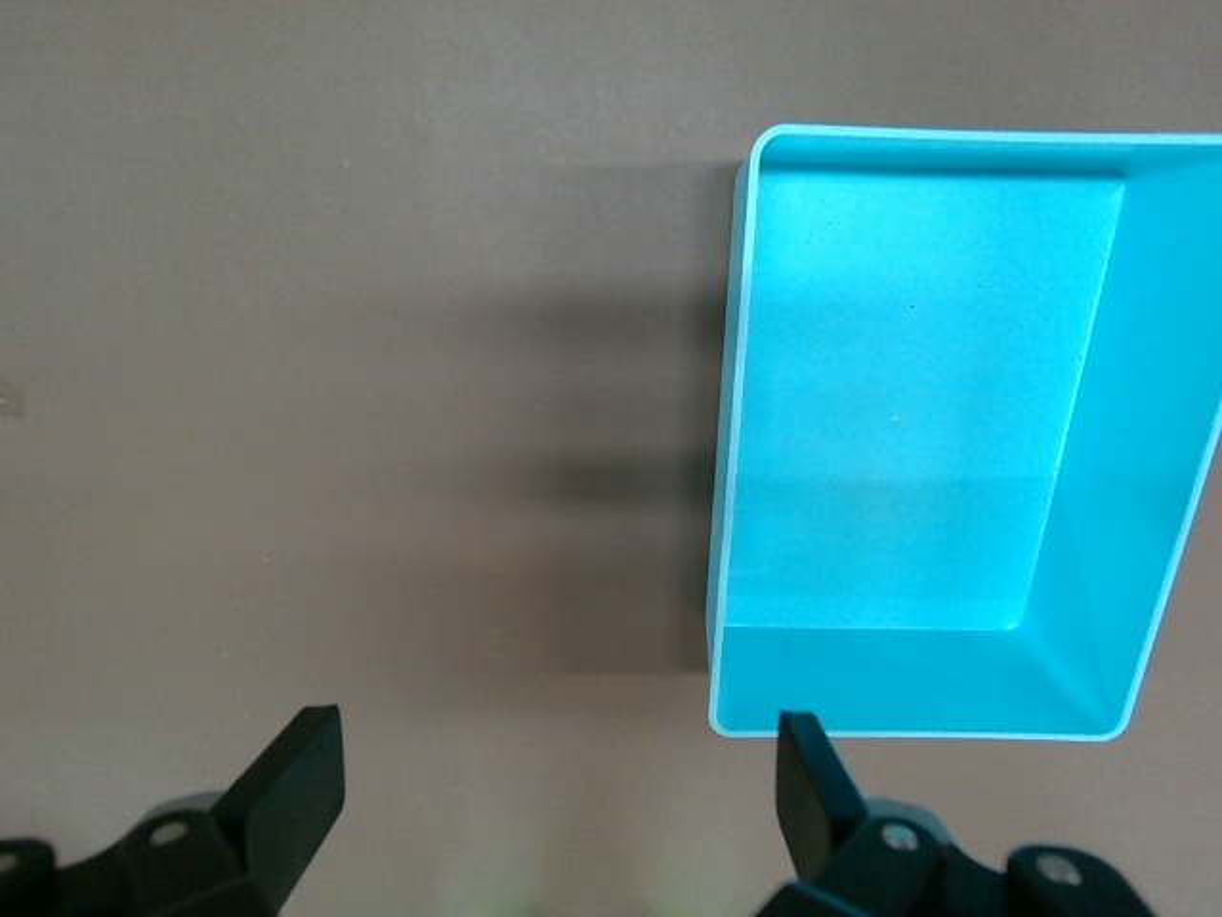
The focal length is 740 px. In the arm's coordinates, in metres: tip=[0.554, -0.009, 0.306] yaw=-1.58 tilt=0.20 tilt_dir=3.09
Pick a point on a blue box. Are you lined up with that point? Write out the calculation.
Blue box: at (974, 377)
Going straight down, the gripper lands at: (596, 405)
Offset right in the picture ≈ 0.233 m
Offset up in the picture ≈ 0.014 m
Picture right, in the arm's axes = (cos(yaw), sin(yaw)) = (cos(-1.58), sin(-1.58)) = (-0.009, -1.000)
Picture up, in the arm's axes = (-sin(yaw), cos(yaw)) = (1.000, -0.009)
Move = offset right × picture right + offset up × picture up = 0.233 × (-0.009, -1.000) + 0.014 × (1.000, -0.009) = (0.012, -0.233) m
Goal = tip + move = (0.554, -0.009) + (0.012, -0.233) = (0.566, -0.242) m
Length of the move = √(0.012² + (-0.233)²) = 0.233 m
Lined up (within 0.02 m)? 0.233 ≥ 0.02, so no
